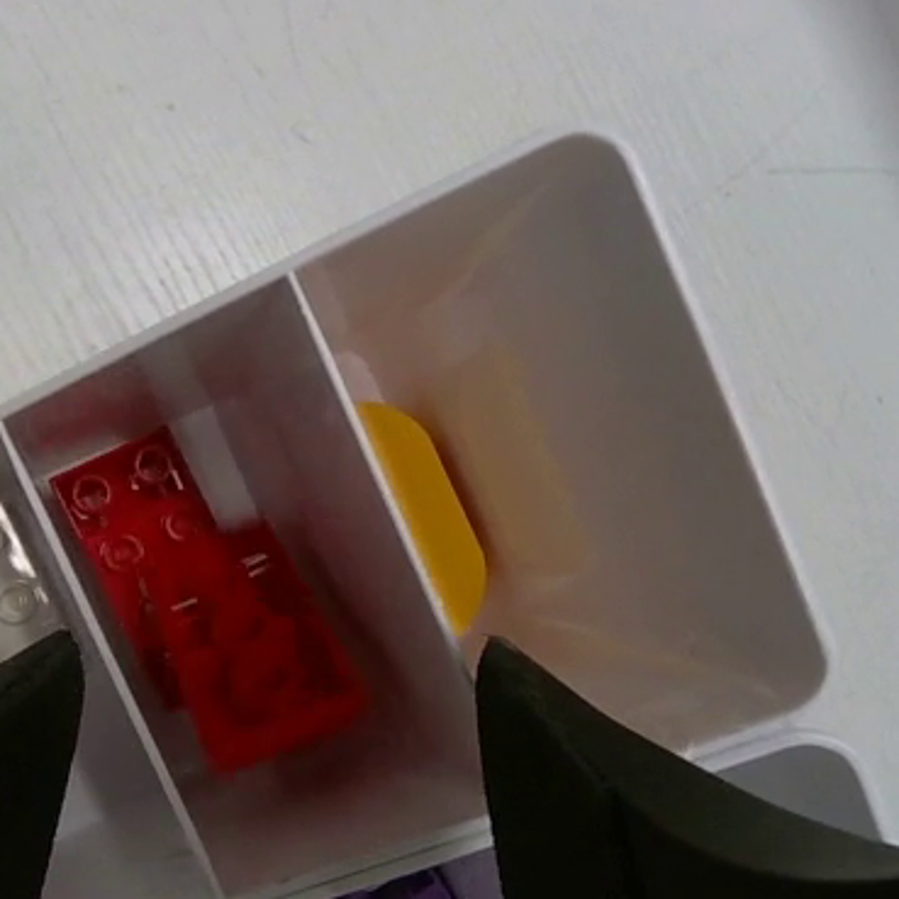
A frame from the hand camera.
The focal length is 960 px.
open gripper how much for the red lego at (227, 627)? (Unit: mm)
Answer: 42 millimeters
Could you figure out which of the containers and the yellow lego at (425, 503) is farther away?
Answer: the yellow lego
